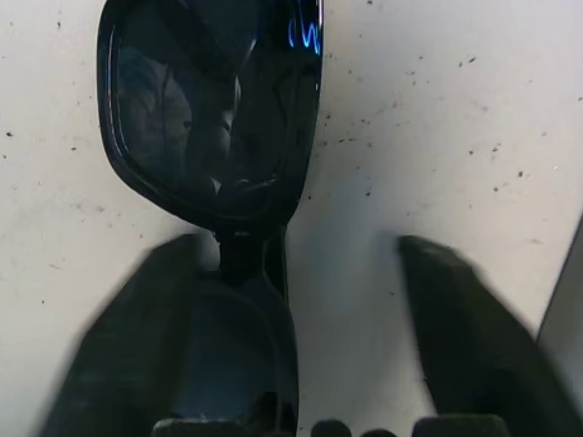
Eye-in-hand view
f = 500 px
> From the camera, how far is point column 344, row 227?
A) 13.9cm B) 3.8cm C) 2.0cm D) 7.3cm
A
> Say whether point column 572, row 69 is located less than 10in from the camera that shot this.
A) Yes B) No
A
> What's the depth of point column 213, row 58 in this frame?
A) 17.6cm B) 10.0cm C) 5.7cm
B
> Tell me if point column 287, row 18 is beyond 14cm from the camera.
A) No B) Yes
A
